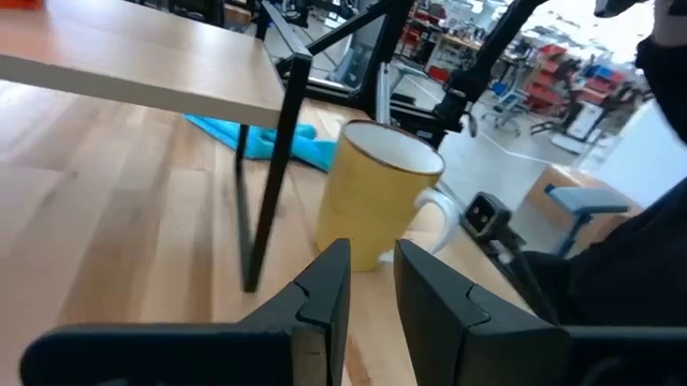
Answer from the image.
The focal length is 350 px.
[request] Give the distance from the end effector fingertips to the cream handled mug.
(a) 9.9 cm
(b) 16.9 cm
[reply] b
